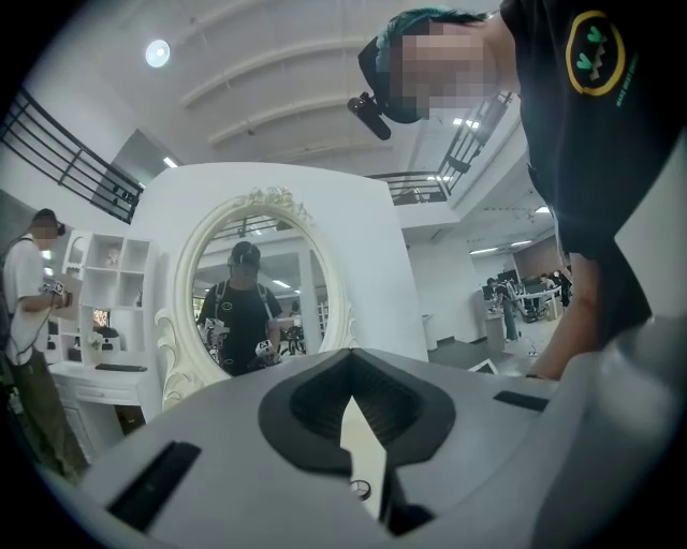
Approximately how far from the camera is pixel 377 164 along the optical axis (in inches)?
153.77

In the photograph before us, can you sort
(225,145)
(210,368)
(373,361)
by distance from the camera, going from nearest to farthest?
(373,361) < (210,368) < (225,145)

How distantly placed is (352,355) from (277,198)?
58.1 centimetres

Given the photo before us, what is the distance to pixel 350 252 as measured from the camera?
0.944m

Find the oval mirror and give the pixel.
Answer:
(252,288)

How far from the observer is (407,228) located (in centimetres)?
292.3

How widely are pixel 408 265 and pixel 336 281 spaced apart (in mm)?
542

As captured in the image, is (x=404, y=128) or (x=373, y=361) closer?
(x=373, y=361)

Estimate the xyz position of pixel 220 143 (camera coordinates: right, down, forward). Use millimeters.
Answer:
(-3206, -3348, 2905)

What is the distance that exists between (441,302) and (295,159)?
17.433ft

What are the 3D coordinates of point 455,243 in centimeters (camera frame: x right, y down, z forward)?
(287.6, -72.4, 368.0)

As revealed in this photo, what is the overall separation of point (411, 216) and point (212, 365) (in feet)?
11.007

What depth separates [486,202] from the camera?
216.6cm

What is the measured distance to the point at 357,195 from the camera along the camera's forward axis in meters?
1.076

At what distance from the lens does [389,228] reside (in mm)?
1024

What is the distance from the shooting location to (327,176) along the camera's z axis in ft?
3.660

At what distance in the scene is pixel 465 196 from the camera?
2435 millimetres

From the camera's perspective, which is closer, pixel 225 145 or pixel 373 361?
pixel 373 361
